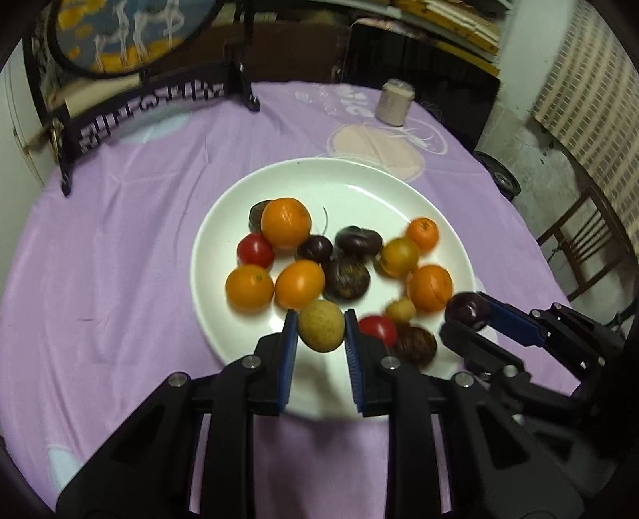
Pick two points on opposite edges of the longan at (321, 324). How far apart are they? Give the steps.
Actual size ≈ 2.6 cm
Edges: (321, 300), (321, 353)
Apparent size = 353 − 300 = 53 px
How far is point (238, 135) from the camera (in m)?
0.33
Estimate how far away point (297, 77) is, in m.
0.89
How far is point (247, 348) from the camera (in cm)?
15.8
